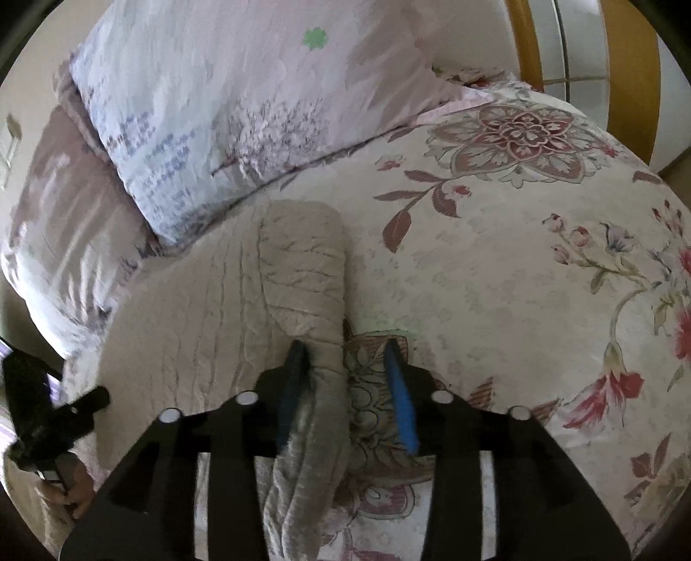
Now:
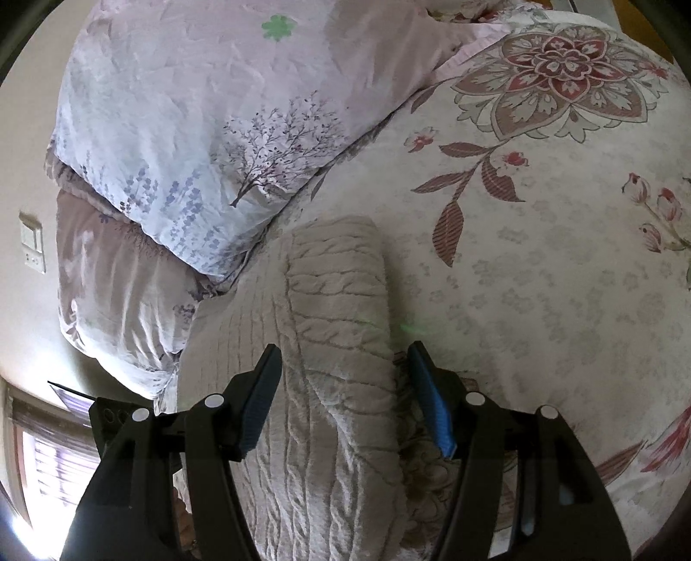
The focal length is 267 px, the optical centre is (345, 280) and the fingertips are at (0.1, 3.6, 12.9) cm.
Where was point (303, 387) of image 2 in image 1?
[265, 319]
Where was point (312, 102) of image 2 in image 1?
[314, 108]
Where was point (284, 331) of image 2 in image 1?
[249, 272]
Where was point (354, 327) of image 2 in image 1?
[320, 277]
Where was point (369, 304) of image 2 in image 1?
[334, 263]
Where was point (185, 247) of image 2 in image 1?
[151, 201]
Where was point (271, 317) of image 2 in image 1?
[236, 262]
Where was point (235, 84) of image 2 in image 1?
[261, 69]
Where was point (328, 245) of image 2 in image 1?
[301, 216]
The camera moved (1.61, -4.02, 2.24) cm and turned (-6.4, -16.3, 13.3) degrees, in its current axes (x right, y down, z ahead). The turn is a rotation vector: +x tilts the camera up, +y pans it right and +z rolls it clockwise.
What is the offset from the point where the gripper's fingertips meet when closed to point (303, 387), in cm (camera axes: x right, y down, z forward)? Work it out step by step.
Match in image 1: (265, 319)
Lens distortion: small
Without the rotation = (265, 319) rotated by (6.4, 16.3, -13.3) degrees = (350, 296)
Shift in y = 296 - 387 = -91 px
Pixels from centre = 296 - 280 = 16 px
Depth = (focal length × move down - pixels from centre × move ahead) / shift = (267 × (-4.02) - 16 × 2.24) / (-91) = (-1073.34 - 35.84) / (-91) = -1109.18 / (-91) = 12.2 cm
Right of the camera ≈ -2.0 cm
Down from the camera ≈ 5.2 cm
Offset = (right, down, depth) - fingertips = (-2.0, 5.2, 12.2) - (0.1, 3.6, 12.9) = (-2.1, 1.6, -0.7) cm
Would closing now pinch that exact spot? maybe
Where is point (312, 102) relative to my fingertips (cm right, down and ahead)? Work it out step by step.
Match in image 1: (314, 108)
Lens distortion: too large to triangulate
Depth by eye ≈ 17.7 cm
Right of the camera ≈ -2.6 cm
Down from the camera ≈ -14.1 cm
Offset = (right, down, depth) - fingertips = (-2.6, -14.1, 17.7) - (0.1, 3.6, 12.9) = (-2.7, -17.7, 4.8) cm
Would closing now pinch that exact spot? no
